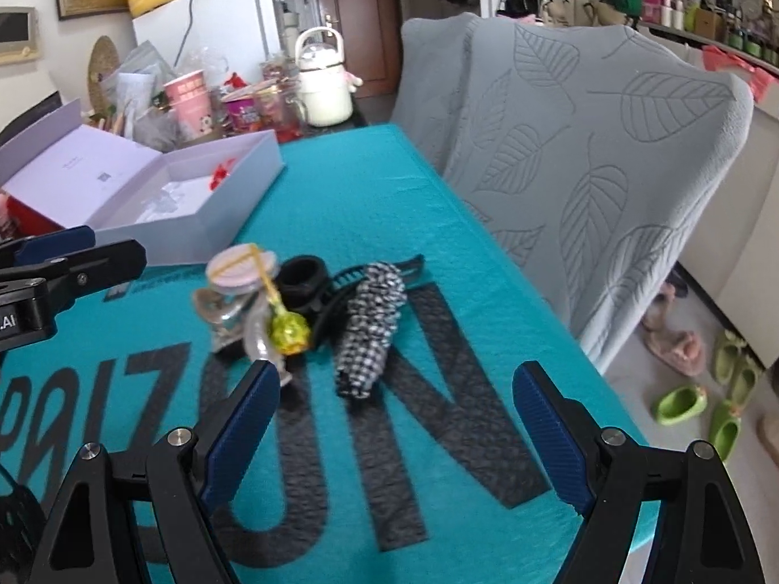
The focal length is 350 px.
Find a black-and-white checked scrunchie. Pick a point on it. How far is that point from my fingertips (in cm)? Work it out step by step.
Where the fingertips would meet: pixel (399, 364), depth ~ 12.9 cm
Black-and-white checked scrunchie: pixel (374, 314), depth ~ 22.0 cm
Forward = object depth - fingertip depth = 22.0 - 12.9 = 9.1 cm
Right of the fingertips ~ -1.5 cm
Down from the fingertips ~ -0.7 cm
Total distance = sqrt(forward**2 + right**2 + down**2) = sqrt(9.1**2 + (-1.5)**2 + (-0.7)**2) = 9.2 cm
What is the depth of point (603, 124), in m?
0.31
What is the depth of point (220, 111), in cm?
68.7
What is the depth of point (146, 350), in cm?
23.4
